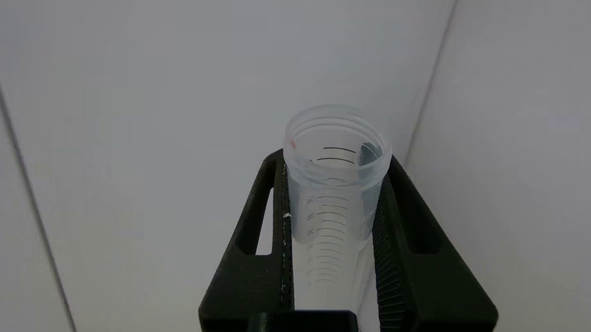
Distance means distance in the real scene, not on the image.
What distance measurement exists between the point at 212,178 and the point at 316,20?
0.18 metres

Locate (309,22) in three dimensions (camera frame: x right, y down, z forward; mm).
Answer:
(13, -129, 285)

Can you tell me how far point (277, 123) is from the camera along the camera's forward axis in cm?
32.1

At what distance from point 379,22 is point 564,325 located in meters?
0.31

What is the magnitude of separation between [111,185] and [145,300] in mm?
158

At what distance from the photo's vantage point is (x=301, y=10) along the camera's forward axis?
0.912 ft

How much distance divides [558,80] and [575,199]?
0.307ft

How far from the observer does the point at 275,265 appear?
10.7 cm

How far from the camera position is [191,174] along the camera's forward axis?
314mm

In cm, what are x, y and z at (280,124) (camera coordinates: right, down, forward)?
(-1.5, -4.2, 32.2)

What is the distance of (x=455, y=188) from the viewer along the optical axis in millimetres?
340

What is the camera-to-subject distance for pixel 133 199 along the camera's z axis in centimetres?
30.5

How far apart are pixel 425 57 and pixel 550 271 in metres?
0.24

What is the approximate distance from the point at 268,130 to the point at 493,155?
0.22 m

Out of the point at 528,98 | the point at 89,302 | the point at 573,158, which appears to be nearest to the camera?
the point at 573,158

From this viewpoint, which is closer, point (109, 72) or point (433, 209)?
point (109, 72)

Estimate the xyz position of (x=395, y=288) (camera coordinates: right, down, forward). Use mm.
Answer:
(34, 42, 107)

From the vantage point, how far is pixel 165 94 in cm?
27.2

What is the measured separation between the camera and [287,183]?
0.498 ft

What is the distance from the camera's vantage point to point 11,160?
0.833 ft

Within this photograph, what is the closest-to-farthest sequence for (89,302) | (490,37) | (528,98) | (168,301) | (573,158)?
(573,158), (528,98), (490,37), (89,302), (168,301)

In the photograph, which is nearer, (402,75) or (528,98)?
(528,98)

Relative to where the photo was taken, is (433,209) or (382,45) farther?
(433,209)
